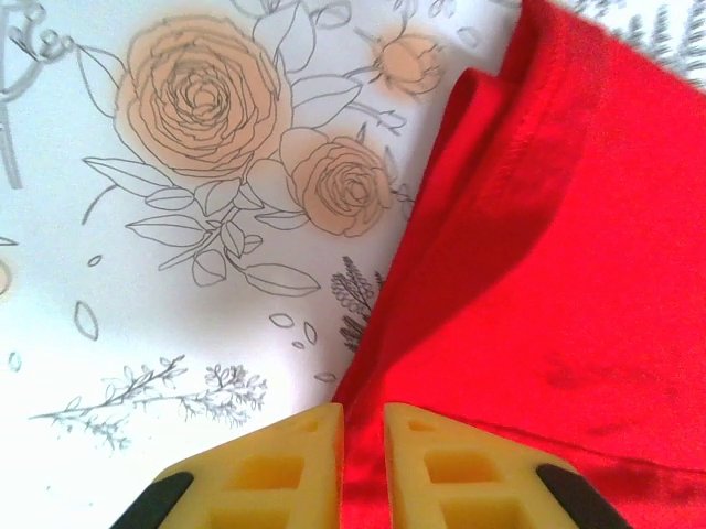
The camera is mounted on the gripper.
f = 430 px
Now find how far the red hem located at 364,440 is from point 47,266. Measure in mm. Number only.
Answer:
90
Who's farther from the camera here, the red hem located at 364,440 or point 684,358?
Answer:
point 684,358
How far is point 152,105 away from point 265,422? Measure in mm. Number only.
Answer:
88
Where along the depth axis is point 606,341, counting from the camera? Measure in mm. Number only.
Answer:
138
